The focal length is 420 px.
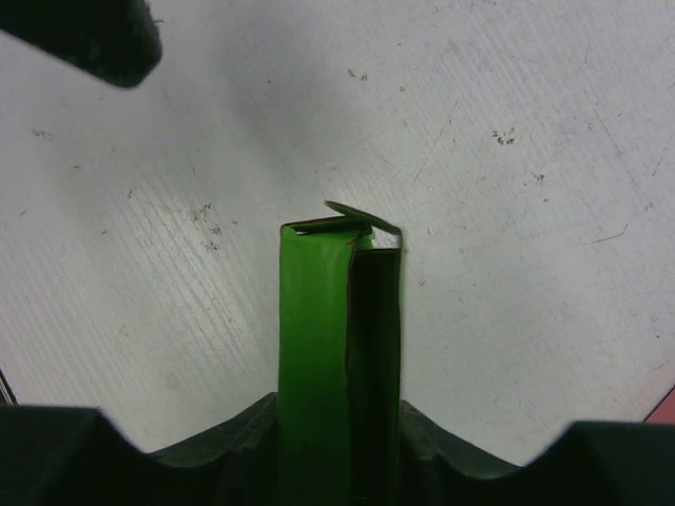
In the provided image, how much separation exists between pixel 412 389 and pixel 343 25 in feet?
0.591

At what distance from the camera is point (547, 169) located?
204 millimetres

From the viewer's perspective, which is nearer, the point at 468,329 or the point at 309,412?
the point at 309,412

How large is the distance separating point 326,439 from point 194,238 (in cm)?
12.3

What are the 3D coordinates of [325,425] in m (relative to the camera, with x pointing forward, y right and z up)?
(0.106, -0.003, -0.044)

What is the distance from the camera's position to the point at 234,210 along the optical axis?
0.647 ft

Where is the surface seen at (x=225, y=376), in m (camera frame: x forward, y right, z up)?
(0.193, -0.051, -0.058)

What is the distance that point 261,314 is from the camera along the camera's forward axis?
0.195 meters

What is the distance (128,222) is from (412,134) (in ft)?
0.469

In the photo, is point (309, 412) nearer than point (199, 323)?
Yes

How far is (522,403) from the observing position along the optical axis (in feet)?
0.647

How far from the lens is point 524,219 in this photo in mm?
202

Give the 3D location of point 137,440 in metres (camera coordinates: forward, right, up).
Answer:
(0.190, -0.092, -0.087)

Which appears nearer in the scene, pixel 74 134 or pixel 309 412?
pixel 309 412

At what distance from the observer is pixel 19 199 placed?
0.194 metres

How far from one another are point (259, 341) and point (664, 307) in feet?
0.652

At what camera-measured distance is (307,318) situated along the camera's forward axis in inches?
4.27

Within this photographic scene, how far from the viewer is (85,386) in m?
0.190

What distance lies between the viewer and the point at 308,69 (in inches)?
7.96

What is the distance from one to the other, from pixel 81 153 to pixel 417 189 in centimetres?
16.1

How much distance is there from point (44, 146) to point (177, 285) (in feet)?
0.303
